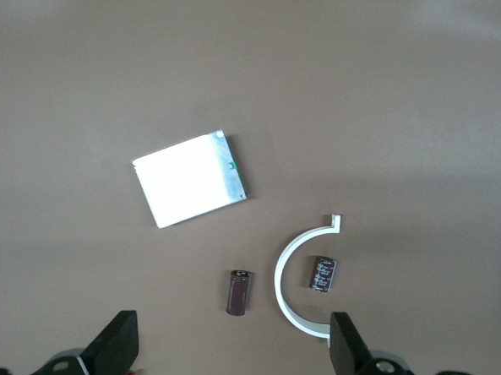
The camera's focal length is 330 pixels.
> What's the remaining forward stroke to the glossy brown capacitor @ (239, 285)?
approximately 12.0 inches
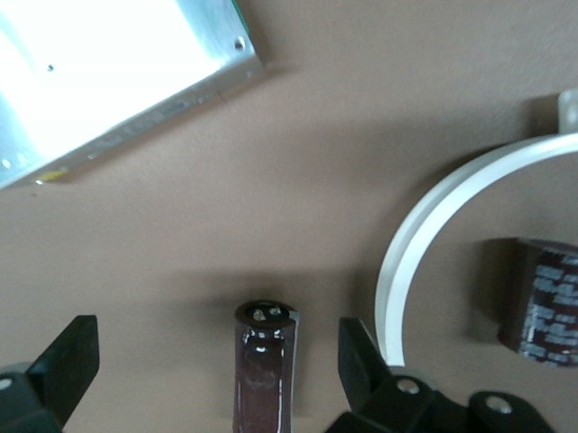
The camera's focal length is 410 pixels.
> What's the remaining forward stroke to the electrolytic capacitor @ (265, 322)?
approximately 0.7 inches
